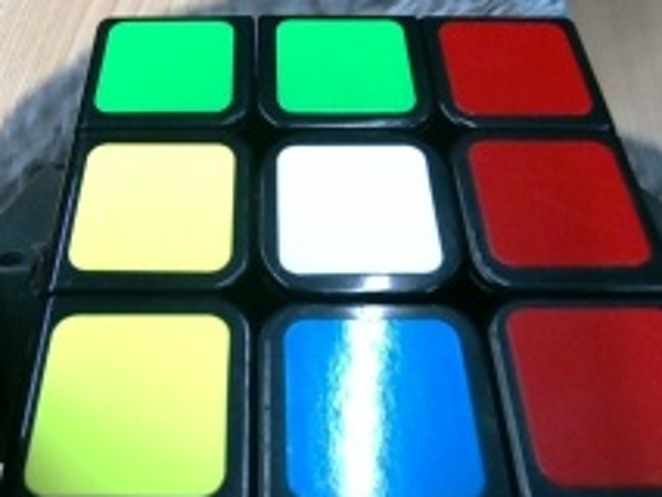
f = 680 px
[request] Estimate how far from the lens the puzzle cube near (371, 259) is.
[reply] The camera is 7.3 centimeters from the puzzle cube near (371, 259).
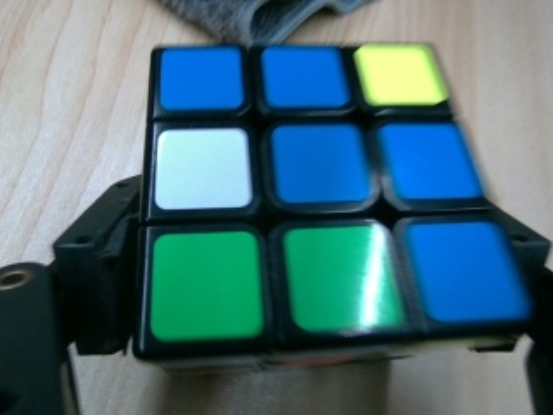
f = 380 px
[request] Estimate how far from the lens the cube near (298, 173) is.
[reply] The camera is 7.1 centimeters from the cube near (298, 173).
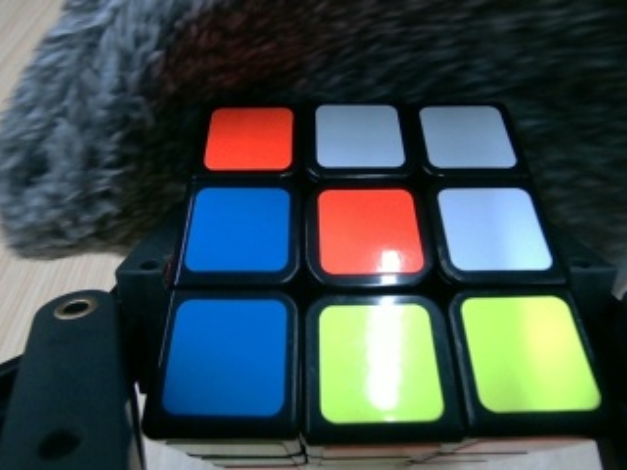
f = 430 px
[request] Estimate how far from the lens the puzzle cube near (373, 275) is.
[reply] The camera is 7.0 centimeters from the puzzle cube near (373, 275).
